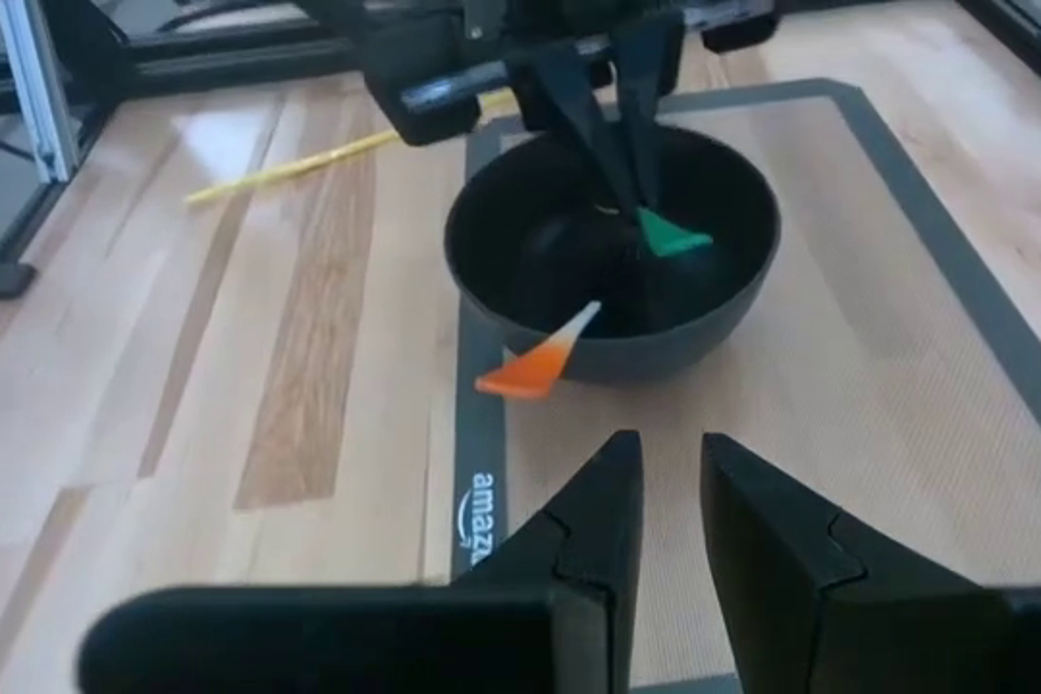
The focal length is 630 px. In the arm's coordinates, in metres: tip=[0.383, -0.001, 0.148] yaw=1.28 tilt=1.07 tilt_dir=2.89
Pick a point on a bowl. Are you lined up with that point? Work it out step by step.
Bowl: at (544, 251)
Spot straight below the gripper: (671, 679)
Error right in the image ≈ -0.057 m
Error up in the image ≈ 0.196 m
Image right, in the arm's axes = (cos(yaw), sin(yaw)) = (cos(1.28), sin(1.28)) = (0.287, 0.958)
Image up, in the arm's axes = (-sin(yaw), cos(yaw)) = (-0.958, 0.287)
Move = error right × image right + error up × image up = -0.057 × (0.287, 0.958) + 0.196 × (-0.958, 0.287) = (-0.204, 0.002) m
Target = tip + move = (0.383, -0.001) + (-0.204, 0.002) = (0.179, 0.001) m
Distance to move = √((-0.204)² + 0.002²) = 0.204 m
Lined up (within 0.02 m)? 0.204 ≥ 0.02, so no
